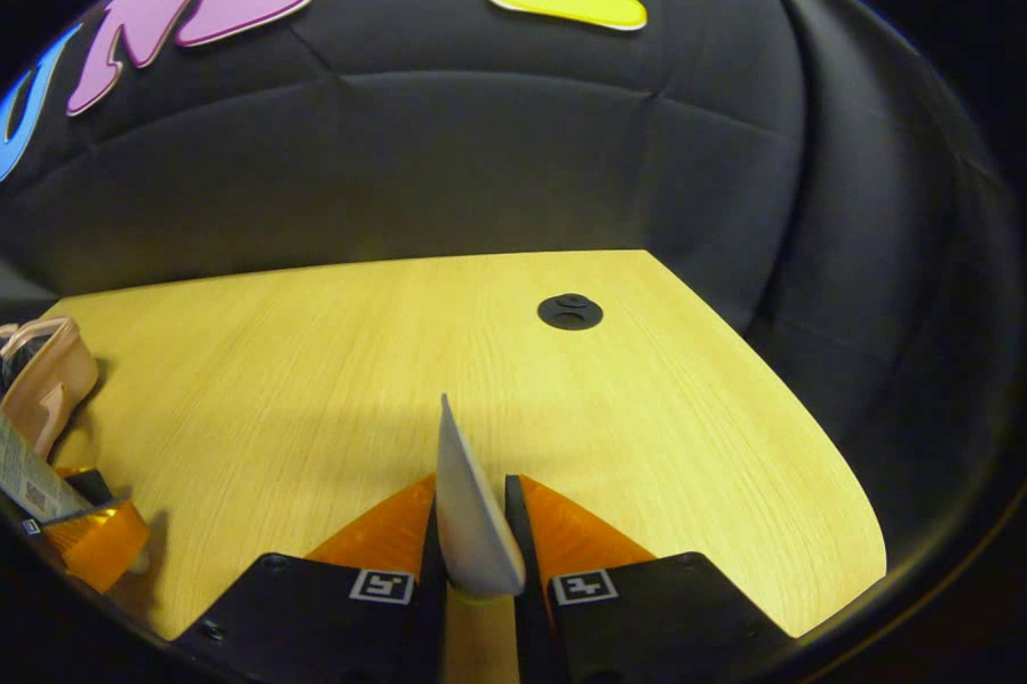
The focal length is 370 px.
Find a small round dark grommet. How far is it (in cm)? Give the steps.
Location: (570, 312)
Edge pixels: (536, 311), (602, 311)
Apparent size = 602 − 536 = 66 px
Physical size ≈ 5.6 cm
Depth = focal length × physical size ÷ apparent size = 370 × 5.6 ÷ 66 = 31.4 cm
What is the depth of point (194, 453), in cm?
16.7
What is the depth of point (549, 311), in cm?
30.0
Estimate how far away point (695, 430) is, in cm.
17.5
